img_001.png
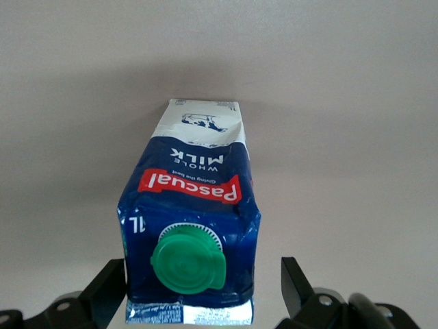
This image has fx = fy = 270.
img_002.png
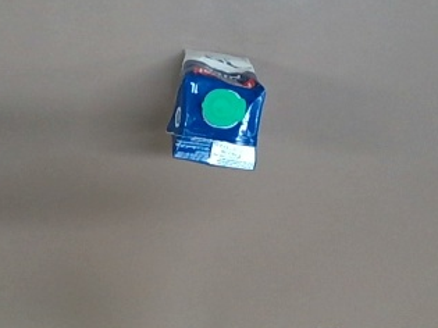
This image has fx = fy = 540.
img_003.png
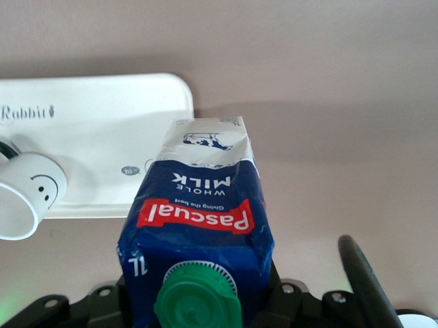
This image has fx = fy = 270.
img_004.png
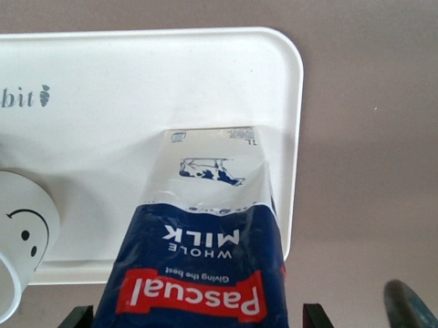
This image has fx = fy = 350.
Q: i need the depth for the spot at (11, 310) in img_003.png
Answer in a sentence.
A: Judging by eye, the spot at (11, 310) in img_003.png is 578 millimetres from the camera.
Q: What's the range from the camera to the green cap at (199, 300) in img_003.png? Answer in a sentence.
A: Along the camera's viewing axis, the green cap at (199, 300) in img_003.png is 109 millimetres out.
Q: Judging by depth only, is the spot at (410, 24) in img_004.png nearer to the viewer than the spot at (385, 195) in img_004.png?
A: yes
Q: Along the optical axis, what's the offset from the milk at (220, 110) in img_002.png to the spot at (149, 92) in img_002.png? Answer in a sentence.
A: The camera's distance to the spot at (149, 92) in img_002.png is greater than its distance to the milk at (220, 110) in img_002.png by 191 millimetres.
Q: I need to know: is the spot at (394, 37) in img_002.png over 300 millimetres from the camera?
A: yes
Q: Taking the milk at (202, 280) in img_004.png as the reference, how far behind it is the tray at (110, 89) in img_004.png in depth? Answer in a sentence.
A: The difference in camera distance, the tray at (110, 89) in img_004.png minus the milk at (202, 280) in img_004.png, is 137 millimetres.
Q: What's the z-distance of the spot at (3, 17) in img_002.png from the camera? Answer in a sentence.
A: The spot at (3, 17) in img_002.png is at a depth of 594 millimetres.
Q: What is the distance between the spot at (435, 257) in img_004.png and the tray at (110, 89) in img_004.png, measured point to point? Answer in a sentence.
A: The actual distance between the spot at (435, 257) in img_004.png and the tray at (110, 89) in img_004.png is close to 340 millimetres.
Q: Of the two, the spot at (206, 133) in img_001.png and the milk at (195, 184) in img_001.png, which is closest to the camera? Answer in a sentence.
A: For the spot at (206, 133) in img_001.png versus the milk at (195, 184) in img_001.png, closer to the camera is the milk at (195, 184) in img_001.png.
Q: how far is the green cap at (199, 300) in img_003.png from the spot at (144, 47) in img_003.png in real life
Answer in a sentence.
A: The estimated distance from the green cap at (199, 300) in img_003.png to the spot at (144, 47) in img_003.png is 302 millimetres.
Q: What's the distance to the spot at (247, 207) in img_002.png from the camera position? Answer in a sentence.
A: The camera sees the spot at (247, 207) in img_002.png at a depth of 680 millimetres.
